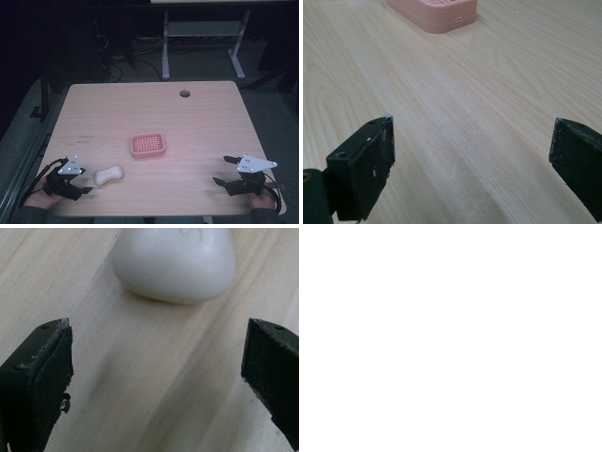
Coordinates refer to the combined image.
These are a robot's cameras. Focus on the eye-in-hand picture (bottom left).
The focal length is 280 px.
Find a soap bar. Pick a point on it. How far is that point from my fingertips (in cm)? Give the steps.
Where the fingertips would meet: at (157, 338), depth ≈ 11.4 cm
Soap bar: at (177, 237), depth ≈ 10.8 cm
Ahead = object depth - fingertip depth = 10.8 - 11.4 = -0.6 cm
Right of the fingertips ≈ 0.8 cm
Down from the fingertips ≈ -4.0 cm
Total distance = √(ahead² + right² + down²) = √((-0.6)² + 0.8² + (-4.0)²) = 4.1 cm
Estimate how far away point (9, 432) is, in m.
0.07
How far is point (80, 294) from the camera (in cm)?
13.9
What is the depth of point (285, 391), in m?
0.08
